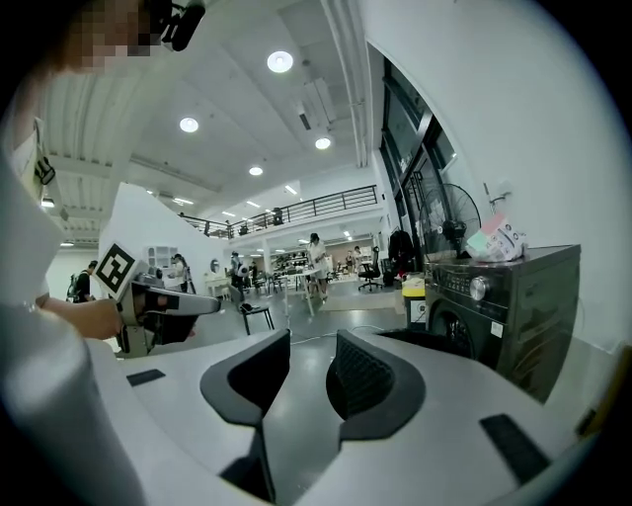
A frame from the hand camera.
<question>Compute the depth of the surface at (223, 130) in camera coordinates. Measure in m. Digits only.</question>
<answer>3.365</answer>
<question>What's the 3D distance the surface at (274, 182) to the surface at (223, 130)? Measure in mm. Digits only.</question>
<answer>2799</answer>
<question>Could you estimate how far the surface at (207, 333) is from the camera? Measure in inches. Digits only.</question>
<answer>75.9</answer>
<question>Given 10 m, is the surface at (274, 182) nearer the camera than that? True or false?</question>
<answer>True</answer>
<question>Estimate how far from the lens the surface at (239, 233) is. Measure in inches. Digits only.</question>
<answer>264.2</answer>
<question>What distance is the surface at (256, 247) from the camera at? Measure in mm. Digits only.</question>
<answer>6660</answer>
